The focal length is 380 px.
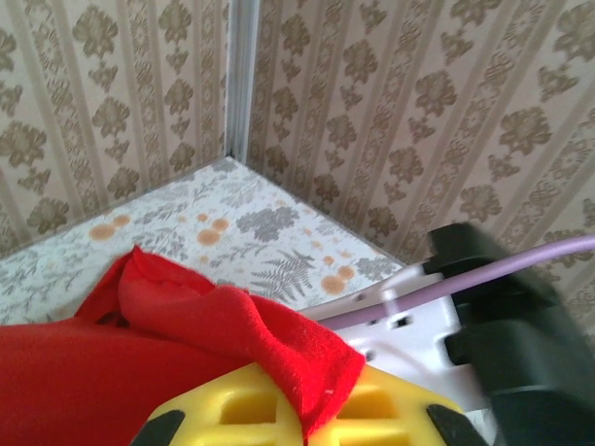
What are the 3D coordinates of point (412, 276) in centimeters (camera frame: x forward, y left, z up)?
(19.6, -6.0, -2.8)

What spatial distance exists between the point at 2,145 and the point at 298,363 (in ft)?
2.04

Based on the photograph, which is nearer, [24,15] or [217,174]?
[24,15]

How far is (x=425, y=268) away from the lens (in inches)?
7.74

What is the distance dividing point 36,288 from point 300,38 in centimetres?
59.7

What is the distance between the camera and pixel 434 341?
170mm

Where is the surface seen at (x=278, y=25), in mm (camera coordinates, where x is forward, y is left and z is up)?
(705, 35, 367)

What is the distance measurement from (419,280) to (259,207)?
59.6 cm

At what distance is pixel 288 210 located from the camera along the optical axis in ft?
2.55

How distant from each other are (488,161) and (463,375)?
1.650 feet

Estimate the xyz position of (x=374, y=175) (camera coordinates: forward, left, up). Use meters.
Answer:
(0.726, -0.148, 0.091)

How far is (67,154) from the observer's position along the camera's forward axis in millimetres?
604

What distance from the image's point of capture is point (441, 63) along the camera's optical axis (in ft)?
1.84

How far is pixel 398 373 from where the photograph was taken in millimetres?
173

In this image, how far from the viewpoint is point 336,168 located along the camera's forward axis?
775 mm

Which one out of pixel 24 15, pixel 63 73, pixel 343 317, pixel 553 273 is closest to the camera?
pixel 343 317

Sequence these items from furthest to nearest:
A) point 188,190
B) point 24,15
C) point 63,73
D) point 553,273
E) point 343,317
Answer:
point 188,190
point 553,273
point 63,73
point 24,15
point 343,317

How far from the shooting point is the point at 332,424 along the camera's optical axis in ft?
0.20

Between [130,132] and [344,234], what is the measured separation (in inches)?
17.34

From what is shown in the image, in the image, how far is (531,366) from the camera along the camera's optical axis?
0.14m

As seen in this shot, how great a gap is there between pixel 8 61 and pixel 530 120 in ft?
2.29

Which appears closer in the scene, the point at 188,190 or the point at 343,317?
the point at 343,317

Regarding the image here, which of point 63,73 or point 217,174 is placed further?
point 217,174
